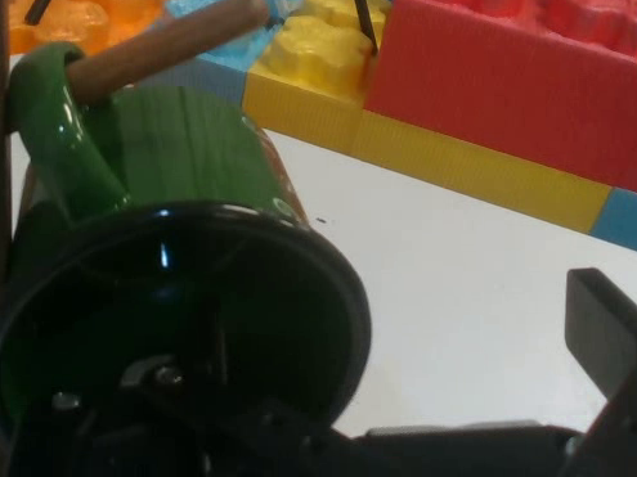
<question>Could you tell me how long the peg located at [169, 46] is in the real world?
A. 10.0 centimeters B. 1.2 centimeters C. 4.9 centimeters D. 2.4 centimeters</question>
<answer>C</answer>
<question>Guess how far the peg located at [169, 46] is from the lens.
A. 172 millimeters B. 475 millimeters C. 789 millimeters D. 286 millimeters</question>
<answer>A</answer>
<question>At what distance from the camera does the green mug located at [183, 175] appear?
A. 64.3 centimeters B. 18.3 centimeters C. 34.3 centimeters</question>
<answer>B</answer>
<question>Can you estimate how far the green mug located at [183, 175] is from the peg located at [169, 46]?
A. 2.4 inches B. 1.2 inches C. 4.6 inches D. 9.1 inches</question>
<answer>B</answer>
